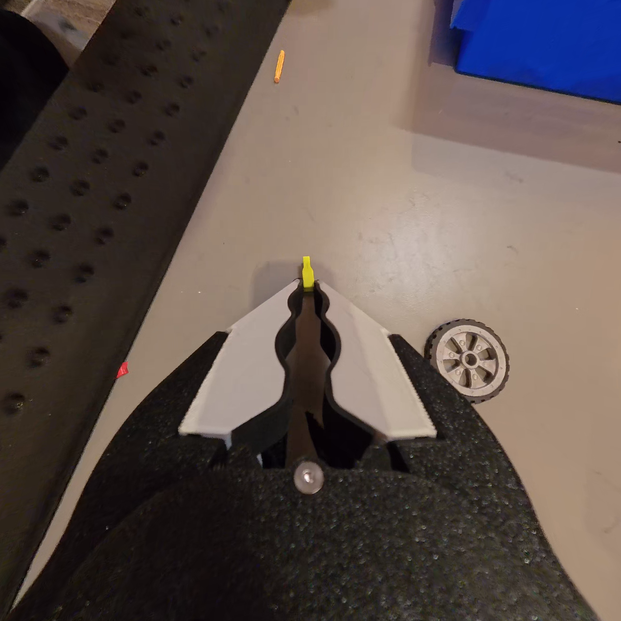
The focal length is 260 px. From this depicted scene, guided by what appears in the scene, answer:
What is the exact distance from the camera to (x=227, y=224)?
162 millimetres

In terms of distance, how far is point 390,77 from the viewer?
0.191 m

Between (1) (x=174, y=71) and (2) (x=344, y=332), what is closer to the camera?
(2) (x=344, y=332)

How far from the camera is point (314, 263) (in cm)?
15.9

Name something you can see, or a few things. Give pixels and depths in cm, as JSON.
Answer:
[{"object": "black tyre", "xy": [467, 360], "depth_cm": 14.7}, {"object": "orange stick", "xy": [279, 66], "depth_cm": 18.4}, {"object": "beige tabletop", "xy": [369, 208], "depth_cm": 16.8}, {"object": "black perforated board", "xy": [84, 188], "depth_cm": 14.1}]

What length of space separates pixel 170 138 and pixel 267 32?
114mm

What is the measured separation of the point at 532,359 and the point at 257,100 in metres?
0.243

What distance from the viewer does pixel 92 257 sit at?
133 millimetres

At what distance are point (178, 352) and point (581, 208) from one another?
271 millimetres

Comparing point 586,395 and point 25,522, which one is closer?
point 25,522

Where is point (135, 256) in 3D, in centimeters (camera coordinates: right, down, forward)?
(-9.3, -2.9, 13.9)

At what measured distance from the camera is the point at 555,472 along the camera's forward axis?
0.453ft

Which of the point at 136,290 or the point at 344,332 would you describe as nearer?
the point at 344,332

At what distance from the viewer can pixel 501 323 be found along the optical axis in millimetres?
155

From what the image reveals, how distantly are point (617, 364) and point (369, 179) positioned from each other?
184 millimetres

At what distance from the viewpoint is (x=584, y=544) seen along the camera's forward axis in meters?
0.131

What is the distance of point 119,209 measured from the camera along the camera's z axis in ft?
0.459

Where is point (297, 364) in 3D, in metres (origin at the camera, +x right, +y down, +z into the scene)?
(-0.008, 0.030, 0.146)
